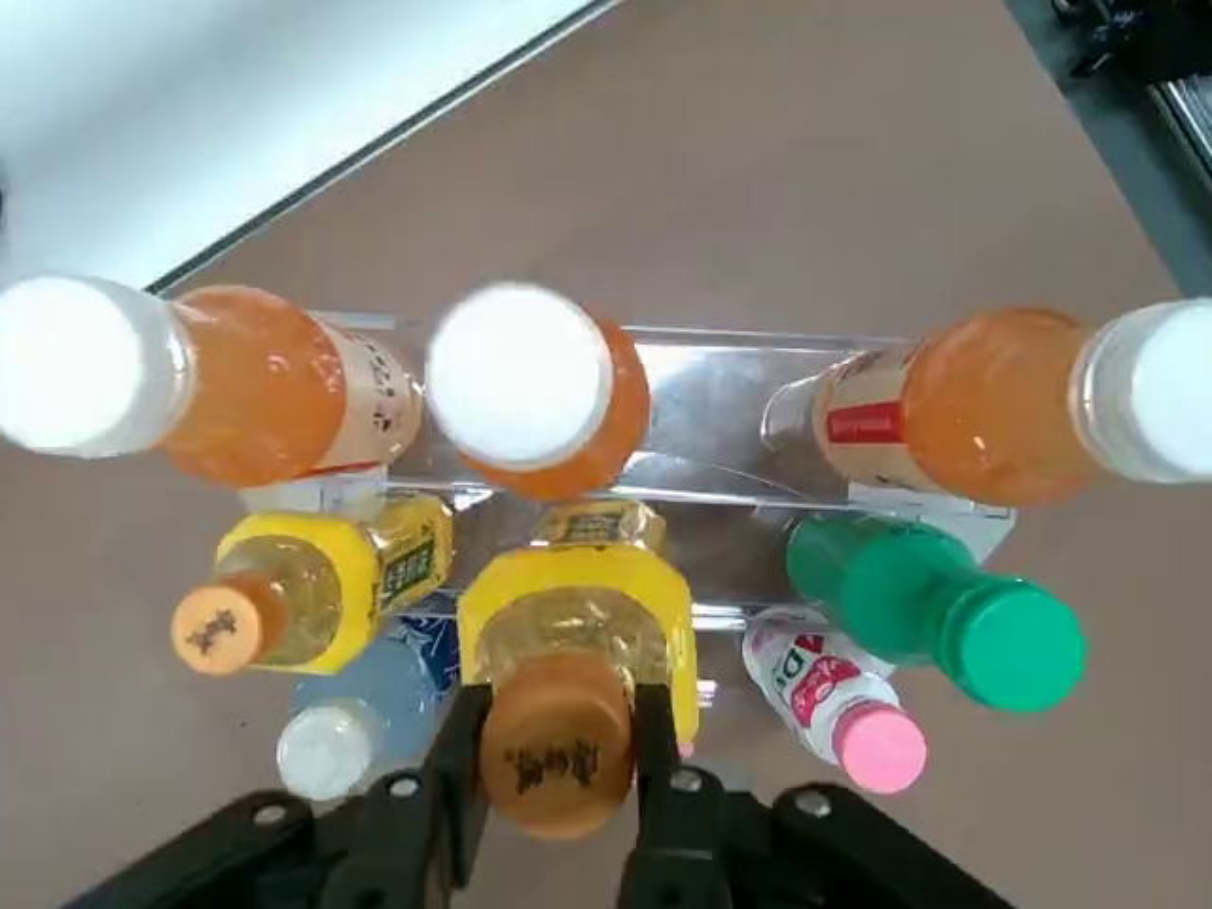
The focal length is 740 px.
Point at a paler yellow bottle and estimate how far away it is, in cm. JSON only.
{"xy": [296, 597], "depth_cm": 24.5}
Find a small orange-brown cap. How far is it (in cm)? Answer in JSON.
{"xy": [557, 758], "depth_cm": 12.9}
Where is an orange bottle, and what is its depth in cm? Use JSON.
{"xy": [258, 396], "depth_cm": 21.1}
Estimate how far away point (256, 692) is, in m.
0.536
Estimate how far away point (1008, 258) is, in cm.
52.9
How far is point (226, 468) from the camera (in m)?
0.229
